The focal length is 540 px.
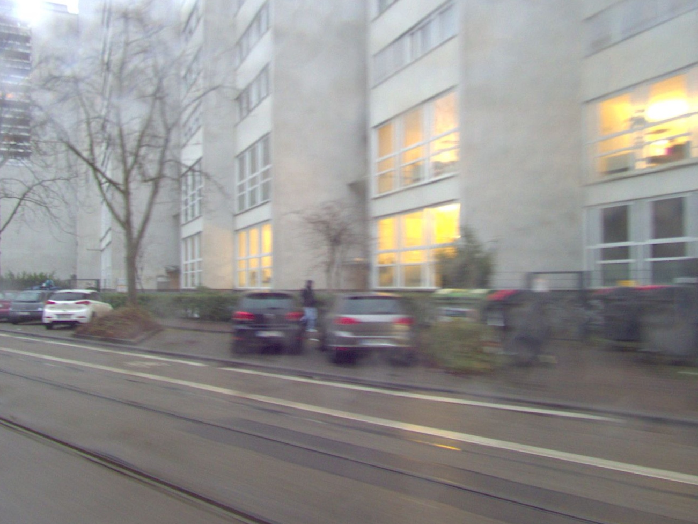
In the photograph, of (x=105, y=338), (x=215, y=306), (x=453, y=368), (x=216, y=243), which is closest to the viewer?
(x=453, y=368)

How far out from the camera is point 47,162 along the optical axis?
148 feet

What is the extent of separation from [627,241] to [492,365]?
1178 cm

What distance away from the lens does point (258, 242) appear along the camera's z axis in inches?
945

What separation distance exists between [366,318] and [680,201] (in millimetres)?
14605

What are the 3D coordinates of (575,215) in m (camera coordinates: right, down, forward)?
(7.97, -1.60, 20.20)

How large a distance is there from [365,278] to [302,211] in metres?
4.15

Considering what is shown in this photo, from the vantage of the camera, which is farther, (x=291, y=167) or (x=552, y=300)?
(x=291, y=167)

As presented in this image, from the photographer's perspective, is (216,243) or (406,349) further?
(216,243)

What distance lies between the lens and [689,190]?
1746 centimetres

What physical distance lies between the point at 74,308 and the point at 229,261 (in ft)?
30.6

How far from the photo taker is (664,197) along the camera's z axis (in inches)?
715

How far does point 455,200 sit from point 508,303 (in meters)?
8.44

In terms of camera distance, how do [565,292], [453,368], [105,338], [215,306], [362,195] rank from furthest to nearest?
[362,195], [215,306], [565,292], [105,338], [453,368]

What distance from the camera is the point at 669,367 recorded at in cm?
1023

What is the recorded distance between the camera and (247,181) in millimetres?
25630

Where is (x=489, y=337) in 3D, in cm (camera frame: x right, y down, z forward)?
(224, 119, 896)

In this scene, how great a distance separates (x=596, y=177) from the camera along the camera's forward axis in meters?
20.2

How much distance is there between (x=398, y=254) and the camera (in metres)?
21.2

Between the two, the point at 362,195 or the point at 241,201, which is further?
the point at 241,201

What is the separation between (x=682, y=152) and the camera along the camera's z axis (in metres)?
19.0

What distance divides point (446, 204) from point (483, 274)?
12.3 feet

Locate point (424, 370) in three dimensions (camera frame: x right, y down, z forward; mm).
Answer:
(1423, 2020, 10494)
